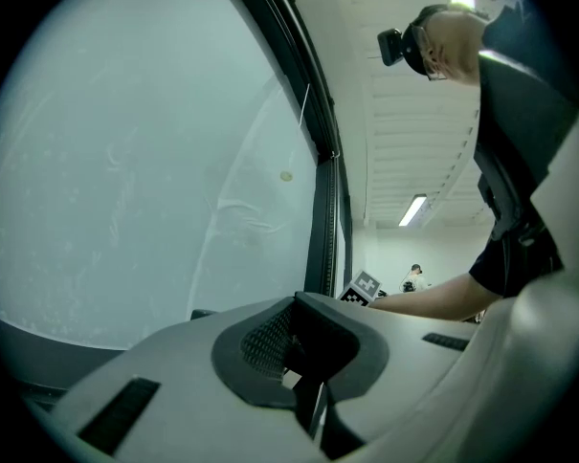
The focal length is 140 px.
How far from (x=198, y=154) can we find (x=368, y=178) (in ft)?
7.624

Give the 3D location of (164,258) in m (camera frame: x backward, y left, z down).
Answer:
(-0.118, 0.125, 0.028)

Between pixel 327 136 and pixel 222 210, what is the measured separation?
23.68 inches

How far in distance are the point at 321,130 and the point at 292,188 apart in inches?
14.65

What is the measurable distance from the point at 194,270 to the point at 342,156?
1954 mm

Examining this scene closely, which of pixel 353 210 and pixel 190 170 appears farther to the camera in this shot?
pixel 353 210

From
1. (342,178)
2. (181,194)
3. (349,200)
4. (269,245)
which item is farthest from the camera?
(349,200)

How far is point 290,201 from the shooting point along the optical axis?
38.2cm

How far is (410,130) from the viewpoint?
1.139 m

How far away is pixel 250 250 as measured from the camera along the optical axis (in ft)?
0.786

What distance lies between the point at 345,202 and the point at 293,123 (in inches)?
80.46

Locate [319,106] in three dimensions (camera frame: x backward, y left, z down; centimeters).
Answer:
(-44.2, -11.2, -48.1)

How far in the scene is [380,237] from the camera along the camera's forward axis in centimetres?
283.5

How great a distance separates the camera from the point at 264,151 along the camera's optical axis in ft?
0.895

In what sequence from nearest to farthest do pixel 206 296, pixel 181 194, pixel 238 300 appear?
pixel 181 194
pixel 206 296
pixel 238 300

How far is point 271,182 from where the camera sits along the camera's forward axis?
299 millimetres

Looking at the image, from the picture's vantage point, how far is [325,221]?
522mm

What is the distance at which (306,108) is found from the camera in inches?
17.95

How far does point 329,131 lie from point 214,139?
55.9 centimetres

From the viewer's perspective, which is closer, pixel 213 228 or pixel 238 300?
pixel 213 228

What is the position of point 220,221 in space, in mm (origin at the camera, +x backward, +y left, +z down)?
(-185, 93, -13)

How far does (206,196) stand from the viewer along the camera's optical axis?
0.164 meters

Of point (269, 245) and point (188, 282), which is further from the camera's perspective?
point (269, 245)
